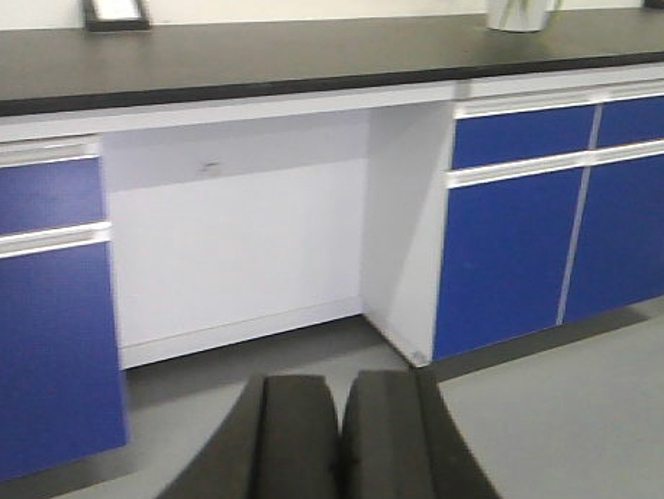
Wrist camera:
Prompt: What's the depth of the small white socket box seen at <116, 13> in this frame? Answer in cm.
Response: Roughly 166 cm.

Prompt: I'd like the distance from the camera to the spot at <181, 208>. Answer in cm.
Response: Roughly 162 cm.

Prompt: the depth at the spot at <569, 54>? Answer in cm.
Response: Roughly 152 cm.

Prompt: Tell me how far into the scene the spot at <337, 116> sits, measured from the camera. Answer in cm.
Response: Roughly 170 cm.

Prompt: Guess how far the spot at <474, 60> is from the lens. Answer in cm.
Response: Roughly 144 cm.

